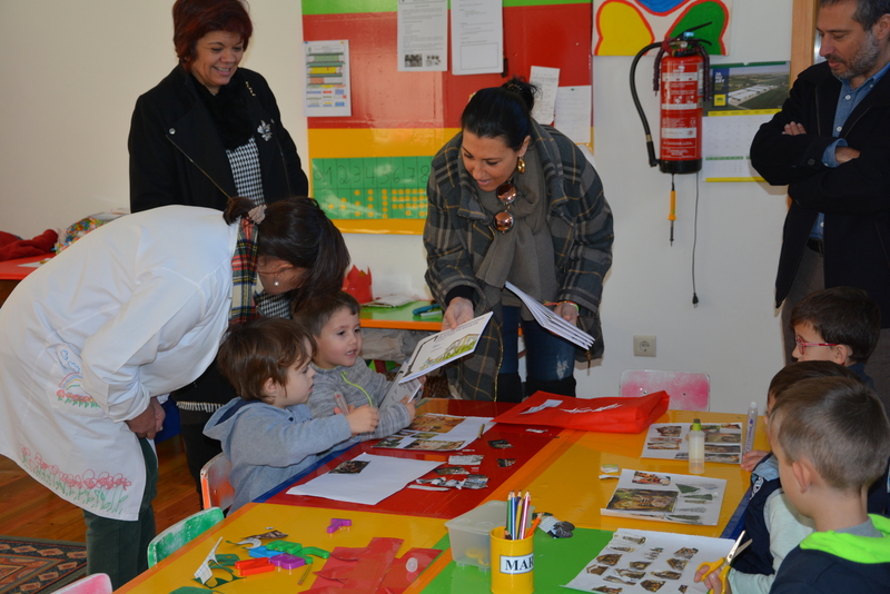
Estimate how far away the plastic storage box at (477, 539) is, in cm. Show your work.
Edges: (487, 501), (487, 570)
Real size ≈ 11.8 cm
Size in pixels = 570 − 501 = 69 px
Focal length ≈ 810 px
Distance = focal length × real size ÷ size in pixels = 810 × 11.8 ÷ 69 = 138.5 cm
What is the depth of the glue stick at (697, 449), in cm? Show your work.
Edges: (696, 418), (696, 474)
Real size ≈ 12.3 cm
Size in pixels = 474 − 418 = 56 px
Distance = focal length × real size ÷ size in pixels = 810 × 12.3 ÷ 56 = 177.9 cm
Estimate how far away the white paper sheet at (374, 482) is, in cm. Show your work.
Edges: (287, 492), (442, 462)
Real size ≈ 35.6 cm
Size in pixels = √((442 − 287)² + (492 − 462)²) = 158 px
Distance = focal length × real size ÷ size in pixels = 810 × 35.6 ÷ 158 = 182.5 cm
